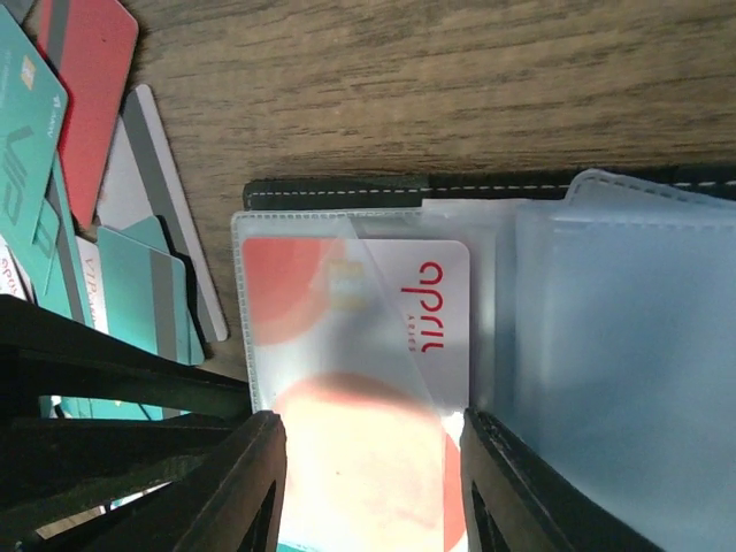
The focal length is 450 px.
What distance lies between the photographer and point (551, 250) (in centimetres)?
7.8

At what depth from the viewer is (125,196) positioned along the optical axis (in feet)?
0.523

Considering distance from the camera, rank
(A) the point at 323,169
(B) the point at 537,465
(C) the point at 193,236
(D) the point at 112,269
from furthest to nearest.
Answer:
(D) the point at 112,269
(C) the point at 193,236
(A) the point at 323,169
(B) the point at 537,465

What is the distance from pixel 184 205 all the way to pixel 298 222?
0.064 m

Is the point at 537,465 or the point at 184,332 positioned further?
the point at 184,332

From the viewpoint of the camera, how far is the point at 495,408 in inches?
3.59

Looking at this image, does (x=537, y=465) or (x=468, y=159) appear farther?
(x=468, y=159)

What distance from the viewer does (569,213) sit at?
0.076 m

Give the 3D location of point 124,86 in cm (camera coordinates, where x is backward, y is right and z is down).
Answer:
(-14.5, -7.9, -6.2)

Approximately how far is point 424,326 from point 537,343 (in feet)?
0.071

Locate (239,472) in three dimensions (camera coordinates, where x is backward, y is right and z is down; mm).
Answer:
(-69, -19, 30)

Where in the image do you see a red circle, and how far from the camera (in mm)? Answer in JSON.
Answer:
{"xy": [361, 428], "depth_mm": 104}

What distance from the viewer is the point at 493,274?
8.5cm

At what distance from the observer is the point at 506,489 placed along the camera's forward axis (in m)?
0.068

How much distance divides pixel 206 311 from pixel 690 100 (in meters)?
0.138

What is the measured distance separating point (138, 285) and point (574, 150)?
0.501 ft

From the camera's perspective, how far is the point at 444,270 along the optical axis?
87 millimetres

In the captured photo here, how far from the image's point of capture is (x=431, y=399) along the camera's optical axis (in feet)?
0.311
